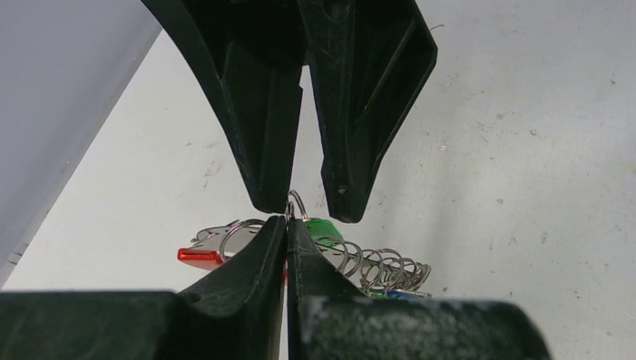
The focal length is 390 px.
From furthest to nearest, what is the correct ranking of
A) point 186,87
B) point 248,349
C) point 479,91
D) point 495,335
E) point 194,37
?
point 186,87
point 479,91
point 194,37
point 248,349
point 495,335

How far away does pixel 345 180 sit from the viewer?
144 millimetres

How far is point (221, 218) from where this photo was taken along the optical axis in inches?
16.51

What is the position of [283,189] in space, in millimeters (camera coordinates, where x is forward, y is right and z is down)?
(176, -16, 4)

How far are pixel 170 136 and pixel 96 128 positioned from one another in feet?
0.49

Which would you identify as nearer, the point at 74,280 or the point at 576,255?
the point at 576,255

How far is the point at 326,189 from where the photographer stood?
14.9 cm

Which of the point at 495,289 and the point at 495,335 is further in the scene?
the point at 495,289

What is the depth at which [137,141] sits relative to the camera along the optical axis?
0.50 m

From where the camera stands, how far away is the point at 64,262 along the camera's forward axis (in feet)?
1.46

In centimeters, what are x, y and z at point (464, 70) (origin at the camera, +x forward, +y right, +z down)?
(42.8, 15.8, -11.8)

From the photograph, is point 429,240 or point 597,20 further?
point 597,20

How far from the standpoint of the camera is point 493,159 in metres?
0.38

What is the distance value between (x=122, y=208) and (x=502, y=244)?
0.41 meters

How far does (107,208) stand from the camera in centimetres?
46.5

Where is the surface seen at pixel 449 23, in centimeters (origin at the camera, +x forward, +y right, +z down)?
(46.3, 15.3, -18.3)

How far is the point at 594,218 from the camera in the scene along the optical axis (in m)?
0.33

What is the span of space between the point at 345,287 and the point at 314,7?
8.1 centimetres

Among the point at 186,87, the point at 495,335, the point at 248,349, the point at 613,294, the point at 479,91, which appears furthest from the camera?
the point at 186,87

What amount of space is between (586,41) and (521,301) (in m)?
0.28

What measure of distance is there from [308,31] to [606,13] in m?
0.44

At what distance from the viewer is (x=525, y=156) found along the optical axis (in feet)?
1.21

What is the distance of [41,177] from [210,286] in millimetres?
569
